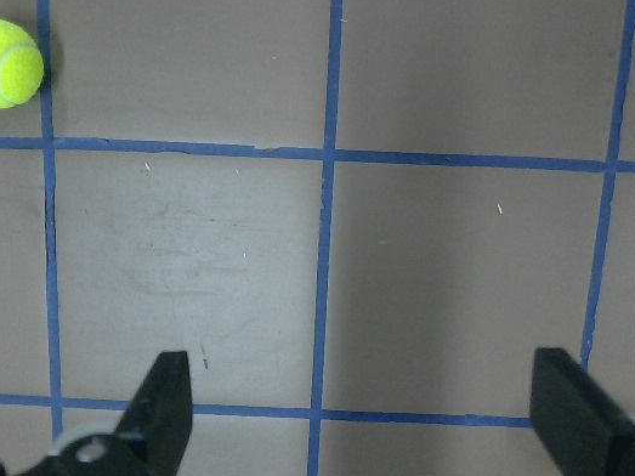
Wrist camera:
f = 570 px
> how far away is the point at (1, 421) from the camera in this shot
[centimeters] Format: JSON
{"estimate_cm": 52.7}
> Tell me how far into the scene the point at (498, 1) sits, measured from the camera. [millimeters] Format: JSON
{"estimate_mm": 450}
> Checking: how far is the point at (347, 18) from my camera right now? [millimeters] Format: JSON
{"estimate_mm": 454}
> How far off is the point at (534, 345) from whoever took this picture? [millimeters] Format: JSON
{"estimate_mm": 506}
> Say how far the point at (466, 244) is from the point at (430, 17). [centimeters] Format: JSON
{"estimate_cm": 19.1}
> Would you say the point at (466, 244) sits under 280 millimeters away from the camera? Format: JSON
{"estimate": false}
